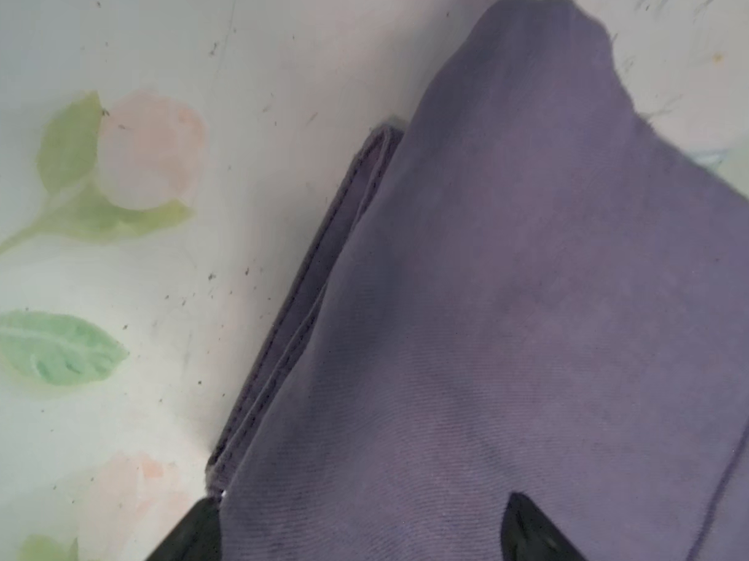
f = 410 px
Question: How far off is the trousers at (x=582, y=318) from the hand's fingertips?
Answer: Approx. 10.9 centimeters

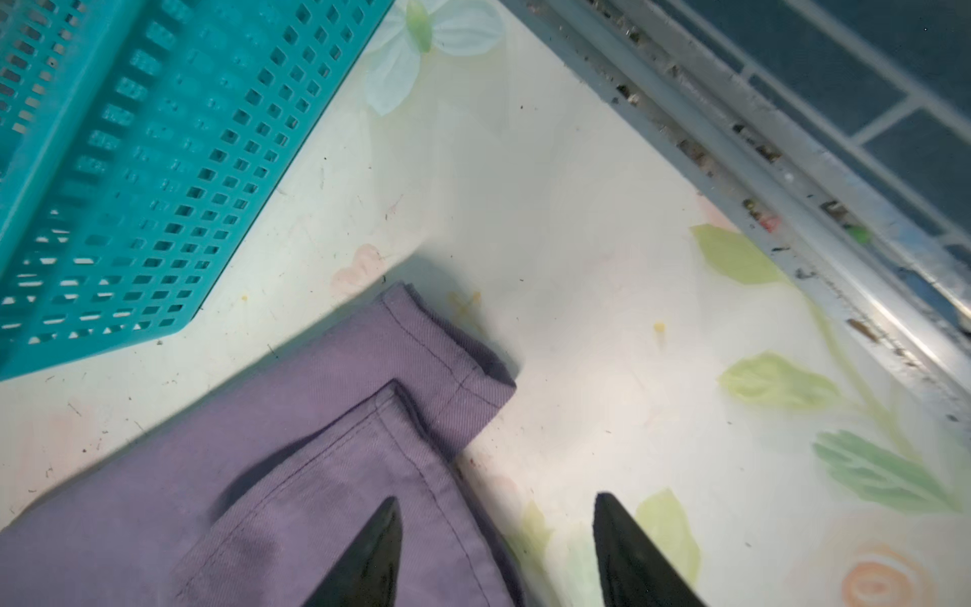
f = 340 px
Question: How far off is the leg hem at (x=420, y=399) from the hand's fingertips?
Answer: Approx. 9.8 centimeters

